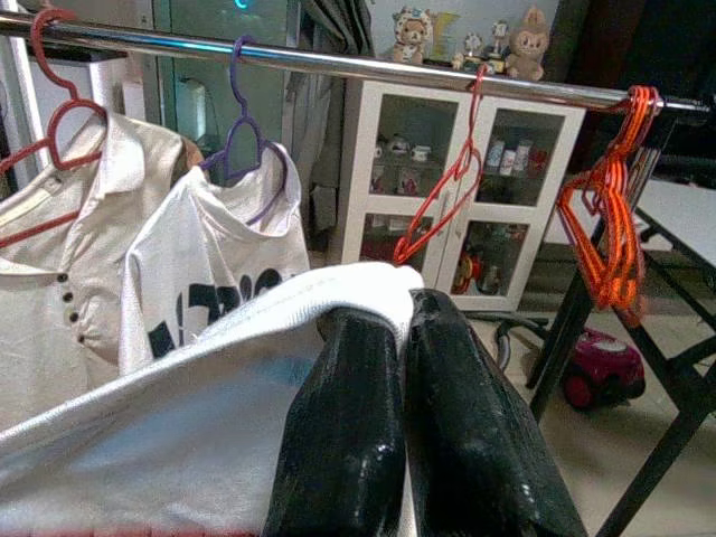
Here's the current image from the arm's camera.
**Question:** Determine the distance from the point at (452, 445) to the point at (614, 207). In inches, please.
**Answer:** about 20.2 inches

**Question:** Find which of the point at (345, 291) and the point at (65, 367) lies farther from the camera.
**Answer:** the point at (65, 367)

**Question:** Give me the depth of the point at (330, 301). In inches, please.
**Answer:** about 3.2 inches

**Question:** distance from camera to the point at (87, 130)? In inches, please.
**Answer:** about 17.8 inches

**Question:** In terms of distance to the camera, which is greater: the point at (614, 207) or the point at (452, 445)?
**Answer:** the point at (614, 207)

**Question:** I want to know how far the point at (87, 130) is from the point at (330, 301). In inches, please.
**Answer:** about 18.8 inches

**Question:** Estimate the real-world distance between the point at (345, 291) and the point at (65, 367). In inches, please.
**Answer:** about 20.1 inches

